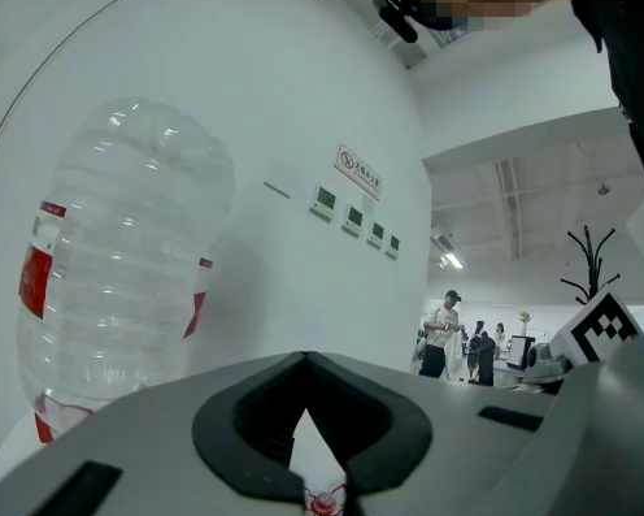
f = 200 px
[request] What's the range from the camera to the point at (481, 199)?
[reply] 3.006 m.
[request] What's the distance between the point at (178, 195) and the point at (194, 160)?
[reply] 0.042 m.
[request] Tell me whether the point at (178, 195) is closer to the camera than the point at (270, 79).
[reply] Yes.
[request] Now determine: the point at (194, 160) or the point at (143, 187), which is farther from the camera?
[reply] The point at (194, 160).
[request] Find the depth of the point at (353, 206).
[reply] 0.679 m.
